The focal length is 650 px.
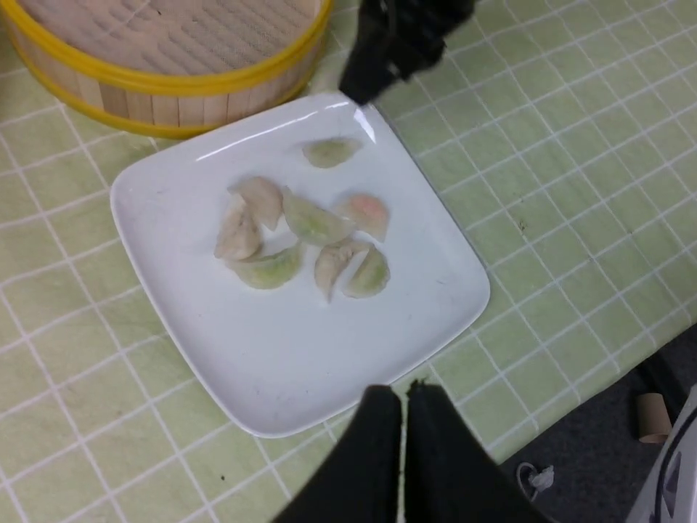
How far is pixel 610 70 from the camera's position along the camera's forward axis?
0.667 m

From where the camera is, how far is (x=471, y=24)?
0.647m

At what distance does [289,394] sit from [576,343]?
0.812ft

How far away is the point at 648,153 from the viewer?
2.096 feet

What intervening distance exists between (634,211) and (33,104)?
1.715ft

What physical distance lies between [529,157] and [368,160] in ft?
0.524

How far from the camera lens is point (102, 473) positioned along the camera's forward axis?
435 millimetres

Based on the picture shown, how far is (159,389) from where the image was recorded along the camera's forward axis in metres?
0.459

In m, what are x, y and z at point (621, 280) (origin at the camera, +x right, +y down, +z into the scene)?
(0.246, 0.017, 0.578)

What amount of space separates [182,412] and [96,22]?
0.306 m

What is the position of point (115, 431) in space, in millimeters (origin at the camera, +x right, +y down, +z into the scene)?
(-154, 113, 446)

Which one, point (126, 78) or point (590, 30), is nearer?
point (126, 78)

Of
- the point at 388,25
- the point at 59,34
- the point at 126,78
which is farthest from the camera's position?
the point at 59,34

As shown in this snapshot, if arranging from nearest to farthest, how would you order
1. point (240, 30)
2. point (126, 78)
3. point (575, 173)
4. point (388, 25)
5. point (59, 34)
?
point (388, 25) → point (126, 78) → point (59, 34) → point (240, 30) → point (575, 173)

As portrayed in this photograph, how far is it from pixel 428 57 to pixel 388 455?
11.71 inches

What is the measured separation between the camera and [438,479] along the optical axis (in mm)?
82

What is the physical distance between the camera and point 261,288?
0.494 m

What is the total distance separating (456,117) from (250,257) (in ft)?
0.785

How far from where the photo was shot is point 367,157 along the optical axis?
0.559 metres

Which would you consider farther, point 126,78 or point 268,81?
point 268,81

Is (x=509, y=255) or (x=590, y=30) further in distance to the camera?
(x=590, y=30)

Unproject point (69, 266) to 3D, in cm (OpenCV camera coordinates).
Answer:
(-19.6, 0.3, 47.9)

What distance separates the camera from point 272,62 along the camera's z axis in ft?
1.636
